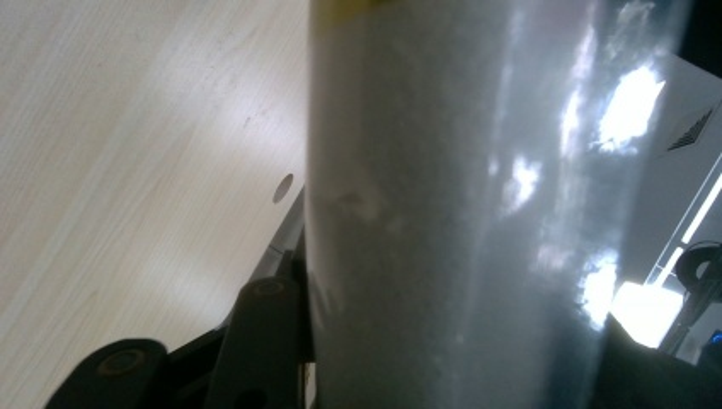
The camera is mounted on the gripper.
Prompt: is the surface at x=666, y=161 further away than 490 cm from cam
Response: no

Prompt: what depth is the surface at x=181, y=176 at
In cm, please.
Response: 30.2

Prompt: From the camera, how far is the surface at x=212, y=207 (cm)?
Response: 37.1

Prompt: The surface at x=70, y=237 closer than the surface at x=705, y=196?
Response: yes

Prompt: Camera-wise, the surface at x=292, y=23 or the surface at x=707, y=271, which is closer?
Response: surface at x=292, y=23

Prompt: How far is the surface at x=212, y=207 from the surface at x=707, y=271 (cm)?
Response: 174.2

